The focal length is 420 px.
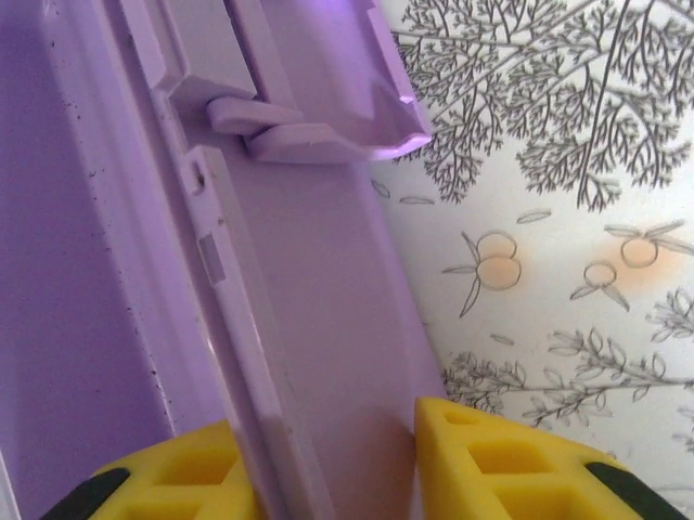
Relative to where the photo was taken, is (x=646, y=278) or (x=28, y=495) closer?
(x=646, y=278)

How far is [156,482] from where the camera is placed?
0.200ft

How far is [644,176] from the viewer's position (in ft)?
0.292

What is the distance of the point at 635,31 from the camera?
3.41 inches

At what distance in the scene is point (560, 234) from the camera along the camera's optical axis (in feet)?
0.326

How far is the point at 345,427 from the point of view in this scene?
0.081m

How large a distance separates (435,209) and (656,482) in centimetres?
8.2

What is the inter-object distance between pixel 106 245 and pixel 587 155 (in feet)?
0.479

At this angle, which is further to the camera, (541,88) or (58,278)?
(58,278)

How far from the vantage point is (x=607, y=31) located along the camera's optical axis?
8.9cm

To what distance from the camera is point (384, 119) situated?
10.8 cm

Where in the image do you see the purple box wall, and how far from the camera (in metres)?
(316,359), 0.081 metres

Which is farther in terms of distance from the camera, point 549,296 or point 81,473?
point 81,473

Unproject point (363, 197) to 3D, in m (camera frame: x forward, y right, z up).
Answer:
(0.109, 0.003, 0.016)

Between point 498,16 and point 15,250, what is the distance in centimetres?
15.0

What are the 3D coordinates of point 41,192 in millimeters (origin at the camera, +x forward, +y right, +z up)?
(133, -98, 21)

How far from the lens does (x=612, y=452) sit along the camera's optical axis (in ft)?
0.328

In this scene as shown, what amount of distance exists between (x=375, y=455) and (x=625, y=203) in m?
0.076
